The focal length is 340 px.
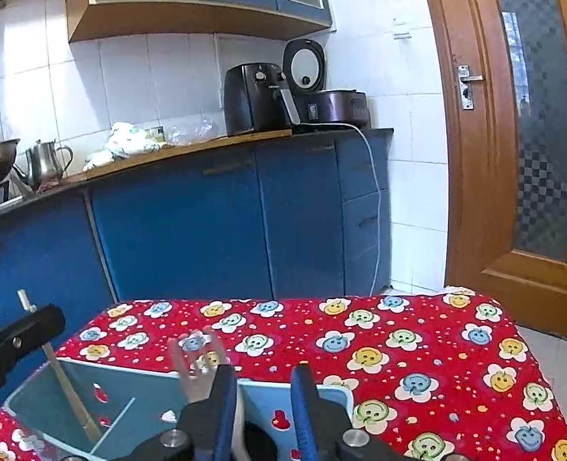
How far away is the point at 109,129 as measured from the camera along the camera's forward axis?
3.560ft

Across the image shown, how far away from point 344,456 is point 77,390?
20.1 cm

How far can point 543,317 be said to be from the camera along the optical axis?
1.072 m

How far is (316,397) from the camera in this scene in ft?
0.301

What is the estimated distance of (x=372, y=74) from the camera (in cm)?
139.9

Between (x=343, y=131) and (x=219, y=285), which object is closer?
(x=219, y=285)

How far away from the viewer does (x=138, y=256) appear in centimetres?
72.1

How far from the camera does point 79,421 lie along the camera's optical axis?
177mm

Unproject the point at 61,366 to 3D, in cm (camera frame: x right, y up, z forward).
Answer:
(-14.9, -8.6, 17.8)

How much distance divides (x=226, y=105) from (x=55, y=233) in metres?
0.866

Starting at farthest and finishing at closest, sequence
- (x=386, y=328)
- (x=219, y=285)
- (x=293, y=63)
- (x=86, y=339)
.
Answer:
1. (x=293, y=63)
2. (x=219, y=285)
3. (x=86, y=339)
4. (x=386, y=328)

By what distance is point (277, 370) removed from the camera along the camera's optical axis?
30.9 cm

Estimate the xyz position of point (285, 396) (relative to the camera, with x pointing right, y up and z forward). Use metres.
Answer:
(0.002, -0.080, 0.150)

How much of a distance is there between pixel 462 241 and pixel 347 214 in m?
0.518

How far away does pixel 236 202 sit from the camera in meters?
0.910

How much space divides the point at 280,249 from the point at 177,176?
41.8cm

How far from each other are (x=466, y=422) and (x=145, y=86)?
4.471 ft

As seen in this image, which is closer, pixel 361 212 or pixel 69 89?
pixel 69 89

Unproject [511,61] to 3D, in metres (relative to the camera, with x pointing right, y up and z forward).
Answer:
(0.847, 0.672, 0.949)

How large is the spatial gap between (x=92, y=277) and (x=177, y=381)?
0.600 m

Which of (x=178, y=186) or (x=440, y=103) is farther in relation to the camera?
(x=440, y=103)

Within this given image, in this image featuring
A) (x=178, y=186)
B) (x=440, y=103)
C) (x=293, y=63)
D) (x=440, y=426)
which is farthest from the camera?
(x=293, y=63)

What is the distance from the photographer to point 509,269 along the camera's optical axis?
1.166 m
